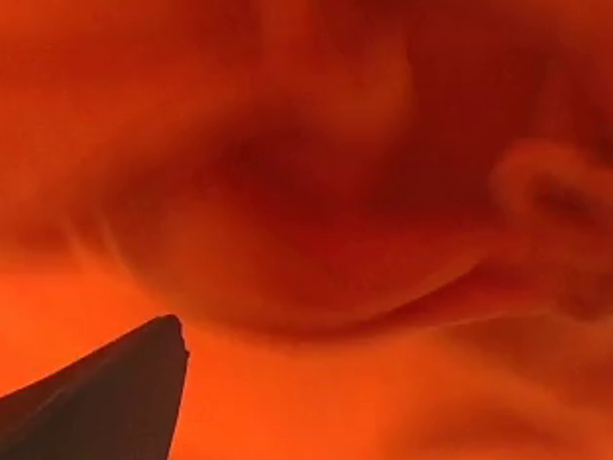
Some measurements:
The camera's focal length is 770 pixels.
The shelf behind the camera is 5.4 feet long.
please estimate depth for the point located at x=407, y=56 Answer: 15.2 centimeters.
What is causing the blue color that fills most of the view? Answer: Most of the view is orange-red, not blue.
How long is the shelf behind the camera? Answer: The shelf behind the camera is 5.4 feet long.
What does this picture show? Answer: It is a blurry close-up of a glowing orange-red surface with darker curved folds or shadows, and a dark, pointed gripper tip at the lower left.
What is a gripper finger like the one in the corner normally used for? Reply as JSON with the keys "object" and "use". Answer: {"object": "gripper finger", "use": "grasping and holding objects"}
